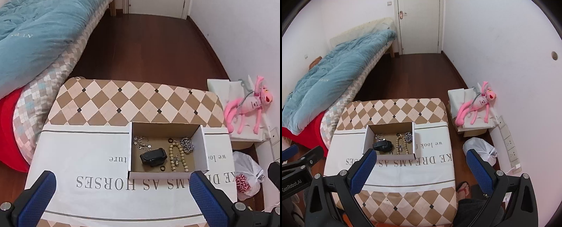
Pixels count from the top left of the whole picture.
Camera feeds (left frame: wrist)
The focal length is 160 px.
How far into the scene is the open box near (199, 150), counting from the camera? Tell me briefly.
Relative to the camera, the open box near (199, 150) sits at a depth of 39.0cm.

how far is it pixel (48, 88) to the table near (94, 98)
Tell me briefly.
Taking depth into account, pixel (48, 88) and the table near (94, 98) are 18.9cm apart.

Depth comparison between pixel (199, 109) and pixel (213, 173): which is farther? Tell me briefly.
Between pixel (213, 173) and pixel (199, 109), the one that lies farther from the camera is pixel (199, 109).

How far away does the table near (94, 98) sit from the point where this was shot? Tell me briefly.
The distance between the lens and the table near (94, 98) is 50.7cm.

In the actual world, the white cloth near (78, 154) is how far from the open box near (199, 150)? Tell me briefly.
The straight-line distance between the white cloth near (78, 154) and the open box near (199, 150) is 31.3cm.

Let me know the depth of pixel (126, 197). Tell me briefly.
Seen from the camera, pixel (126, 197) lies at a depth of 34.4cm.

